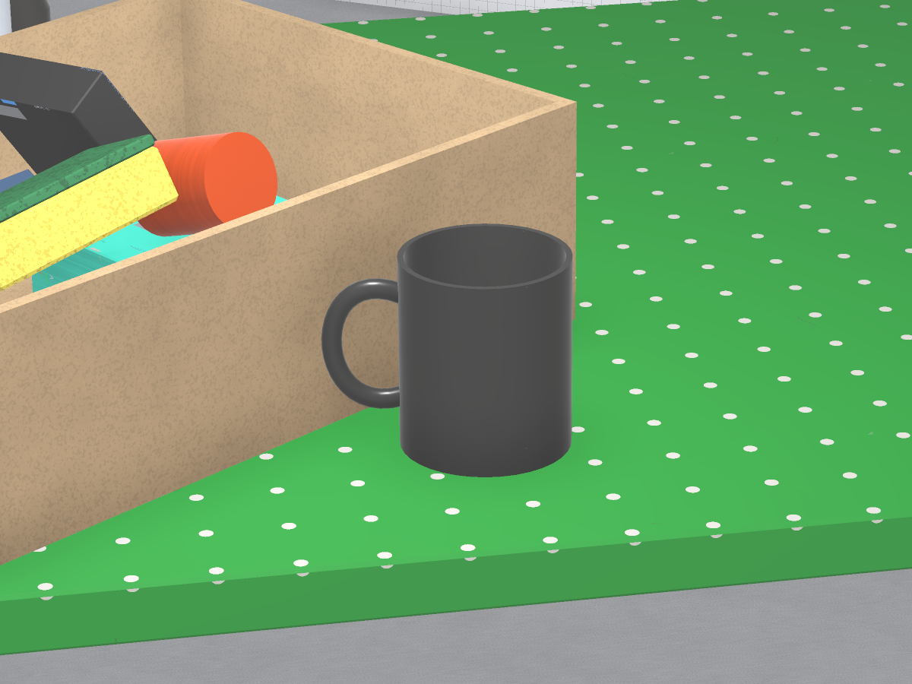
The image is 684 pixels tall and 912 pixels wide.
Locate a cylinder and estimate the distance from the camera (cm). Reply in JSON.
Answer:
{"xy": [213, 182], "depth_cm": 170.5}

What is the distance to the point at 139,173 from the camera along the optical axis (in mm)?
1681

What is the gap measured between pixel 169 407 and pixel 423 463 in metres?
0.127

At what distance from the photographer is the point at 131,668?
11.258 feet

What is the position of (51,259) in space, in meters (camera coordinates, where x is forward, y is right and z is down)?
(1.653, -0.193, -0.039)

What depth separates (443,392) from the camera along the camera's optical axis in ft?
5.328

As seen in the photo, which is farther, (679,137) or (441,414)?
(679,137)

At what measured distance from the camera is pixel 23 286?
1850mm

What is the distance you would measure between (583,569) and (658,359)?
0.213m

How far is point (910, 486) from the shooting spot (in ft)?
5.327

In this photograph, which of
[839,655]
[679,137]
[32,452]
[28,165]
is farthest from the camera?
[839,655]

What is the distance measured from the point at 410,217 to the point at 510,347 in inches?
4.52

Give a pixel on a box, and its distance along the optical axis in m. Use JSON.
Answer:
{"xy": [60, 110], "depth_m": 1.762}

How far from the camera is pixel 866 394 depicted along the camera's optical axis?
1720 mm

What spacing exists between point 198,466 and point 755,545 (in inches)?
10.41

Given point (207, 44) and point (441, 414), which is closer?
point (441, 414)

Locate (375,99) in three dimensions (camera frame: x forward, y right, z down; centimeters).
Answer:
(185.7, -4.3, -13.0)

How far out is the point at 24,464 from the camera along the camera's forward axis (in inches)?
61.02

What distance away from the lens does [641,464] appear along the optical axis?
164.7 centimetres
